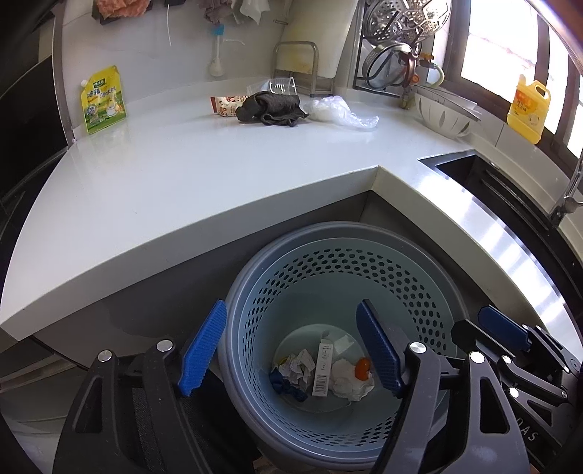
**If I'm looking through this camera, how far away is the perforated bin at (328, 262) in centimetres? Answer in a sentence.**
The estimated depth of the perforated bin at (328, 262) from the camera is 30.3 cm.

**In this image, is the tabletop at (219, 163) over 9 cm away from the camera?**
yes

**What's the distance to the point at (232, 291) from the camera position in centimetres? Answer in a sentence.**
The point at (232, 291) appears at a camera distance of 19.8 cm.

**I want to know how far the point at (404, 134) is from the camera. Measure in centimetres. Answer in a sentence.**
By my estimate, the point at (404, 134) is 37.4 cm from the camera.

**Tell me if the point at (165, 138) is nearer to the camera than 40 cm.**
yes

